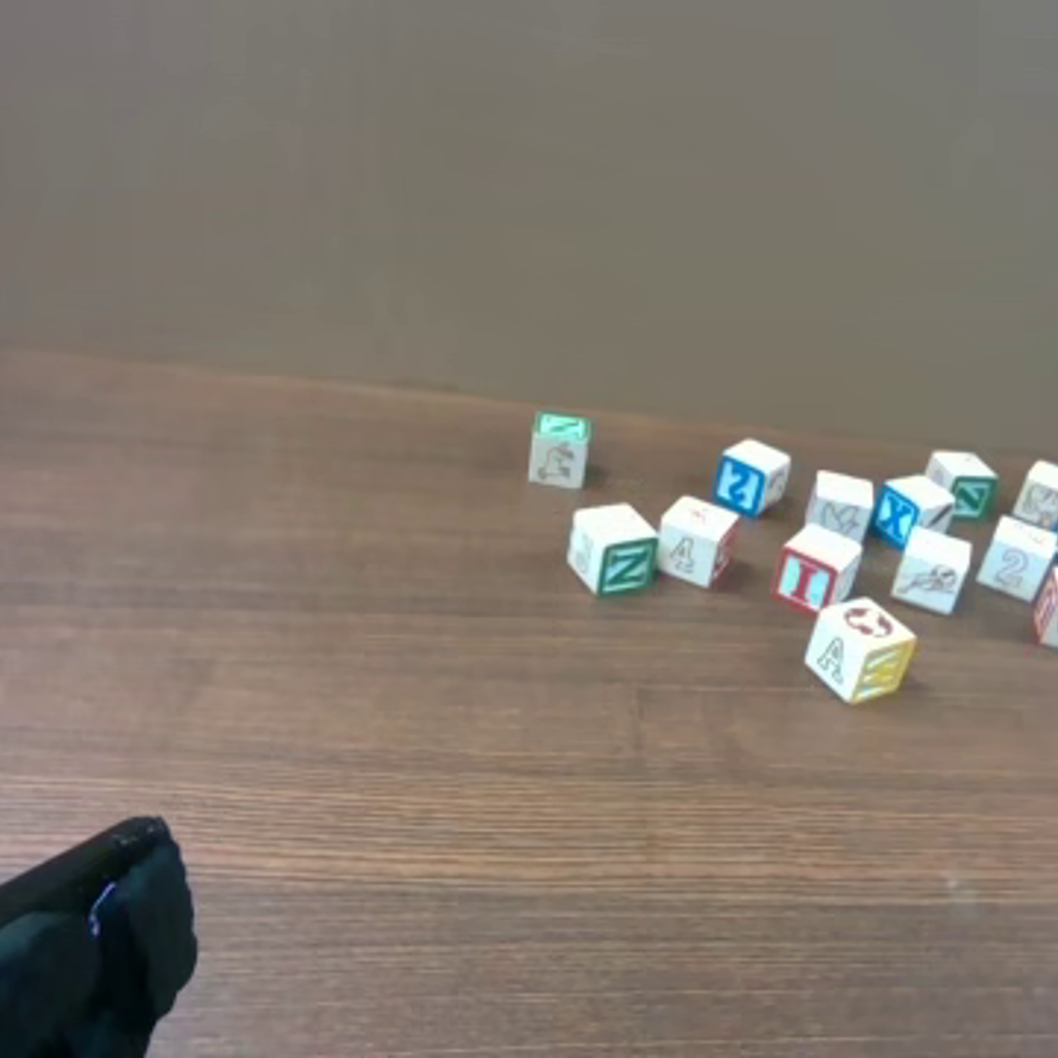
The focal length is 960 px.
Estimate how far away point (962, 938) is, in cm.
30.4
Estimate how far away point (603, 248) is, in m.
0.576
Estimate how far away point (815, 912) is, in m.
0.303
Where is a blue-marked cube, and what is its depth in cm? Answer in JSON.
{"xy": [912, 504], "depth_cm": 51.1}
